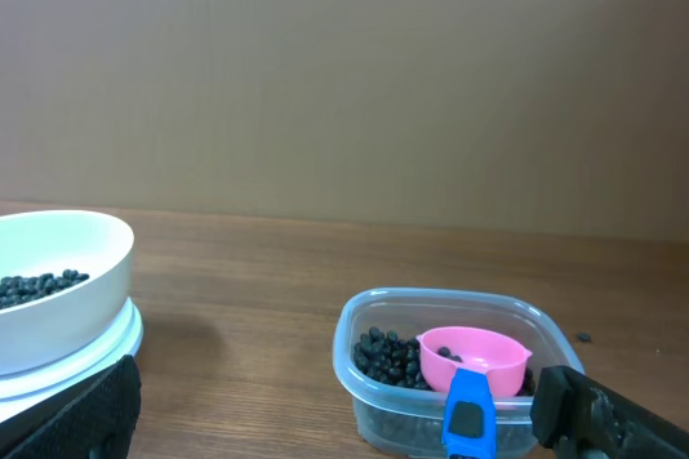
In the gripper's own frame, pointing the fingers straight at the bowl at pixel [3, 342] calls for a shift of 21.2 cm to the left and 9.8 cm down.
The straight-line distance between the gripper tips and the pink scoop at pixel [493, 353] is 25.9 cm.
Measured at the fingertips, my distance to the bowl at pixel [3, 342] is 26.7 cm.
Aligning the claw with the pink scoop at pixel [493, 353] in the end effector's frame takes 11.3 cm to the right and 14.7 cm down.
